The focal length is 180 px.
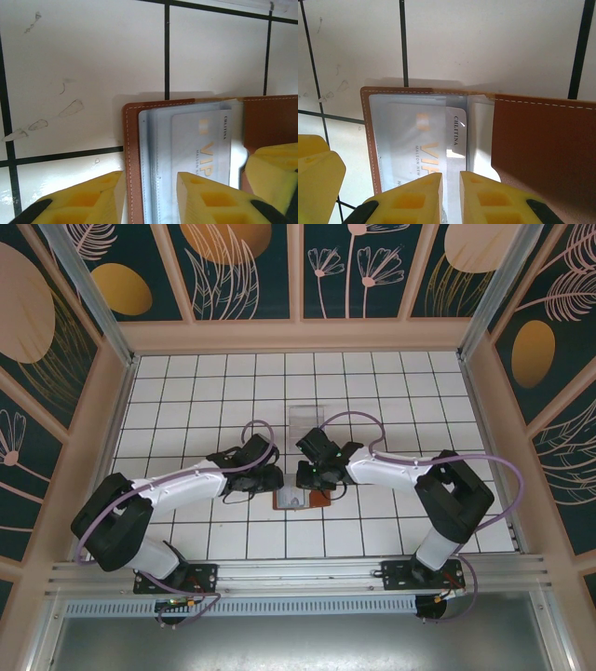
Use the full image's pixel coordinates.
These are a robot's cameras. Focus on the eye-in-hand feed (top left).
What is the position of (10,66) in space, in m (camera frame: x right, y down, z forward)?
(-0.076, -0.025, 0.100)

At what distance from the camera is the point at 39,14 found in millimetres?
102

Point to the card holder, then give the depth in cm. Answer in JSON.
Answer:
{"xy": [133, 154], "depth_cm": 12.5}

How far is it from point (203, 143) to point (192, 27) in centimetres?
8.6

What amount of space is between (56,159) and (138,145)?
0.173ft

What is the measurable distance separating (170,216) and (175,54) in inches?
4.63

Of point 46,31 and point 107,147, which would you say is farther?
point 107,147

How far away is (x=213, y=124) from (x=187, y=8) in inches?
3.41

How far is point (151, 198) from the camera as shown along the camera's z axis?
0.131 m

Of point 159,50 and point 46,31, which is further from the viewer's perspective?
point 159,50

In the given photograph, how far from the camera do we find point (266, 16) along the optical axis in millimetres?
158

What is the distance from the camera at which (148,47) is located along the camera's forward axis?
0.126 m

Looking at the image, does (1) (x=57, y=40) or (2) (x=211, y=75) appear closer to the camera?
(1) (x=57, y=40)

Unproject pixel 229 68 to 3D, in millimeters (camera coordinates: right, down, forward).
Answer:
(68, -37, 152)

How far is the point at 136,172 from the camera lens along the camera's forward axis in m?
0.128

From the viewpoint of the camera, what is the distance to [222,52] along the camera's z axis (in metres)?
0.147

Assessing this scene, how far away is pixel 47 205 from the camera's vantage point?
6.0 centimetres

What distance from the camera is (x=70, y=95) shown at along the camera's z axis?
0.369 feet
